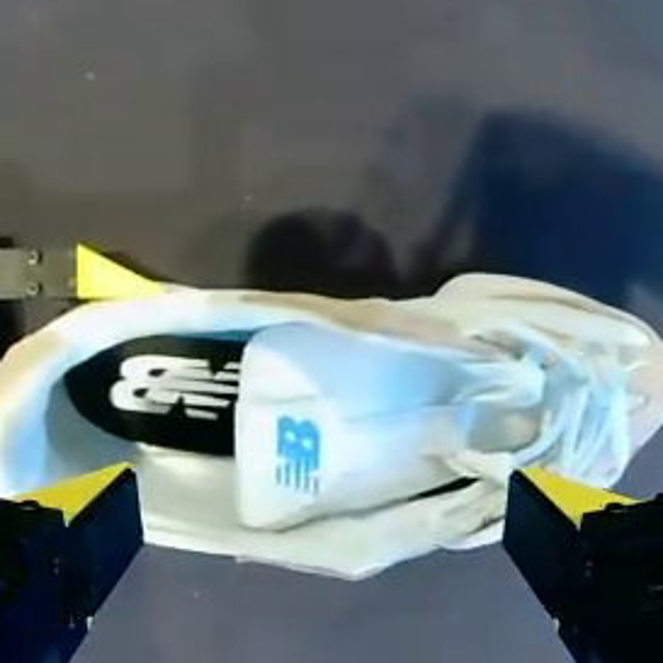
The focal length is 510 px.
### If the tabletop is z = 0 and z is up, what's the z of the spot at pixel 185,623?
0.0 centimetres

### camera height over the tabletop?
23.5 centimetres

